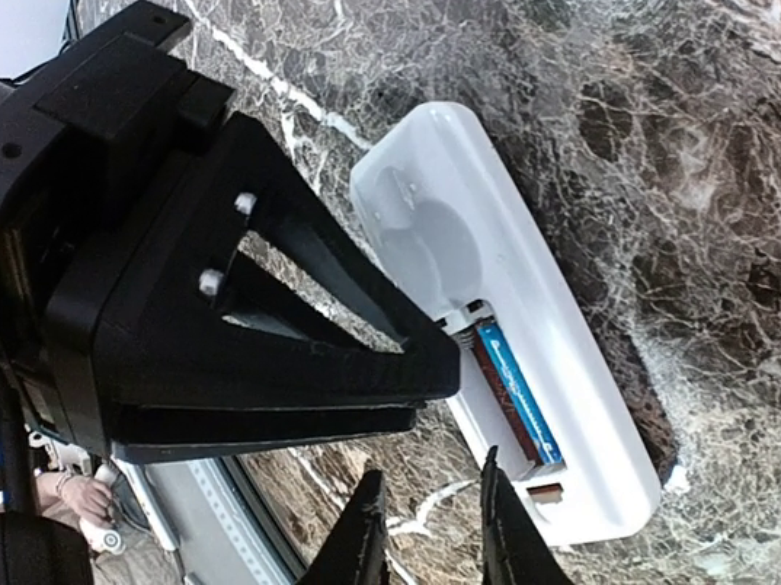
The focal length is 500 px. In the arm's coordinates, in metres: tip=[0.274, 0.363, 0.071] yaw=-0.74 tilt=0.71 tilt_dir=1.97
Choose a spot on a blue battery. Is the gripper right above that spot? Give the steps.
Blue battery: at (498, 348)
Going straight down, the gripper lands at: (524, 415)
Error right in the image ~ -0.008 m
Error up in the image ~ 0.018 m
Image right, in the arm's axes = (cos(yaw), sin(yaw)) = (cos(-0.74), sin(-0.74)) = (0.738, -0.674)
Image up, in the arm's axes = (-sin(yaw), cos(yaw)) = (0.674, 0.738)
Move = error right * image right + error up * image up = -0.008 * (0.738, -0.674) + 0.018 * (0.674, 0.738) = (0.006, 0.019) m
Target = tip + move = (0.274, 0.363) + (0.006, 0.019) = (0.280, 0.382) m
Length of the move = sqrt(0.006**2 + 0.019**2) = 0.01992 m
Lined up (within 0.02 m)? 0.01992 < 0.02, so yes
